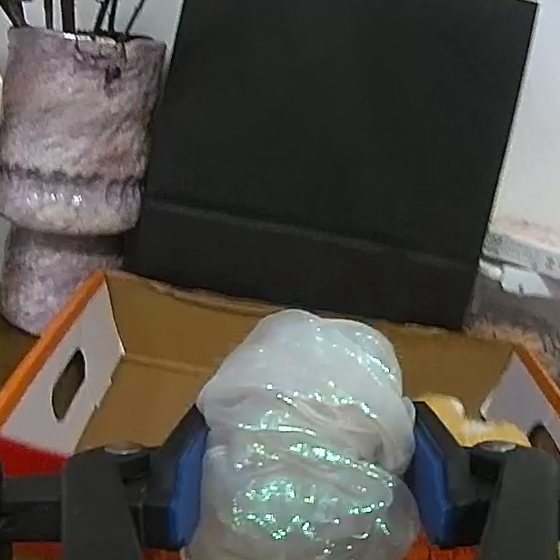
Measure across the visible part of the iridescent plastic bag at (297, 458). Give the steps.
Physical size ≈ 4.0 cm
Edge pixels: (206, 453), (406, 464)
Size in the image = √((406 - 206)² + (464 - 453)²) = 200 px
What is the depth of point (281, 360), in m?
0.140
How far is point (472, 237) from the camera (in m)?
0.492
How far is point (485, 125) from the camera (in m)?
0.468
